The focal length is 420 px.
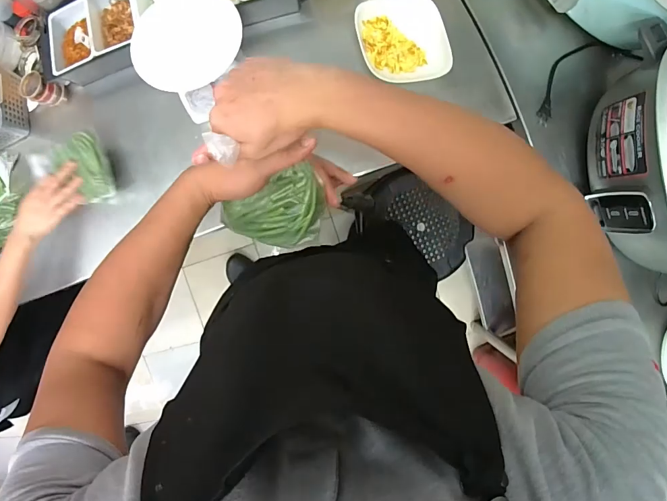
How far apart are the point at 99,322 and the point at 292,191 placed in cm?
23.8

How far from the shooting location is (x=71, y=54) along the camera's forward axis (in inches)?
22.49

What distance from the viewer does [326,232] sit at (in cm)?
144.2

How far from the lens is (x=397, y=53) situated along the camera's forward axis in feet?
2.050

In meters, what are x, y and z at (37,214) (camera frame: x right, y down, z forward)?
(-0.481, -0.056, 0.552)

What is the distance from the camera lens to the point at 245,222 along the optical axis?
0.451 metres

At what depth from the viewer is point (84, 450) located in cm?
25.3

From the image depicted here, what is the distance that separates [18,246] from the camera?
0.543m

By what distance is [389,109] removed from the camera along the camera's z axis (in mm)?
337

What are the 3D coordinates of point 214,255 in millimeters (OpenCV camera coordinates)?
(-448, 19, 1524)

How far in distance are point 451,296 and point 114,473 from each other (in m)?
1.334

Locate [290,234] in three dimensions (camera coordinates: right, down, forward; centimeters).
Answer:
(-4.5, -1.7, 43.9)

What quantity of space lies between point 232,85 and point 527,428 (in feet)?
1.136

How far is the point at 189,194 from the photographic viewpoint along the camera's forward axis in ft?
1.353

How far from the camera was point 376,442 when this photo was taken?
24.2 centimetres
